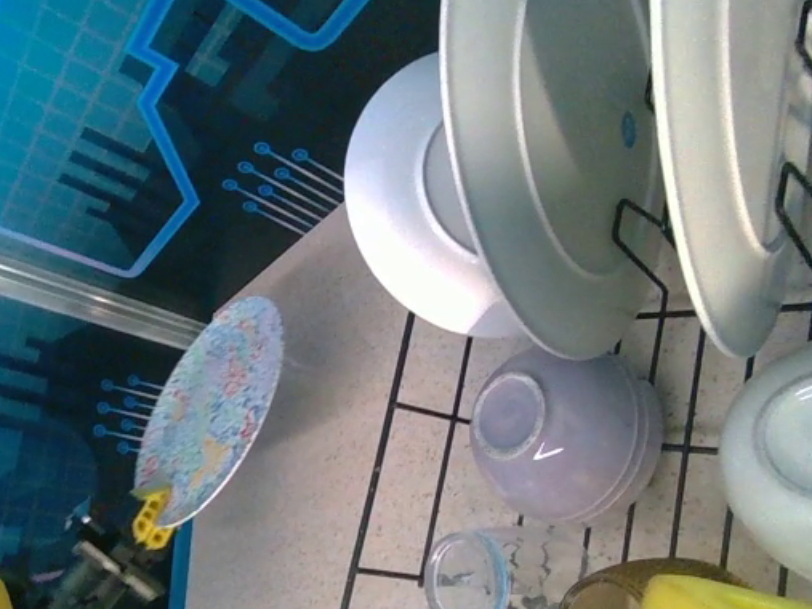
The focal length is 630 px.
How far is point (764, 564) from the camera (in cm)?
31.5
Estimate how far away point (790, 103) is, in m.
0.286
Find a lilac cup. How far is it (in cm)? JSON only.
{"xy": [561, 436], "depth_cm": 33.9}
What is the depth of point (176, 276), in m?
0.935
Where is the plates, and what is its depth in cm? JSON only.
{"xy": [553, 130], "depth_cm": 28.8}
